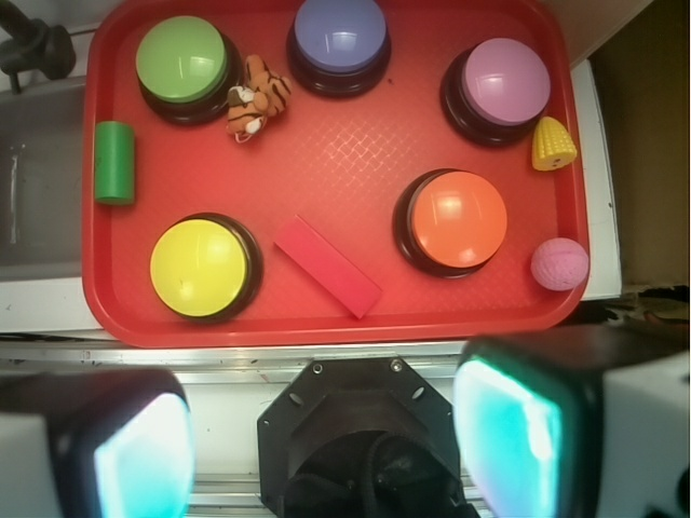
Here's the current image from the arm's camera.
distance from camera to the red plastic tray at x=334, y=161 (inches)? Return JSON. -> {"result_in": 11.7}
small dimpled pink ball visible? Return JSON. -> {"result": true}
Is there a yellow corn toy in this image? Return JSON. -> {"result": true}
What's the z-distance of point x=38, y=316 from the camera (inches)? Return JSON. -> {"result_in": 11.4}
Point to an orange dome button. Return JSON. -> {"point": [456, 222]}
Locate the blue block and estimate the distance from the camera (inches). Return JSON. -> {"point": null, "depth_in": null}
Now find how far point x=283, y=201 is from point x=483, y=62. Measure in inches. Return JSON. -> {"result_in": 7.6}
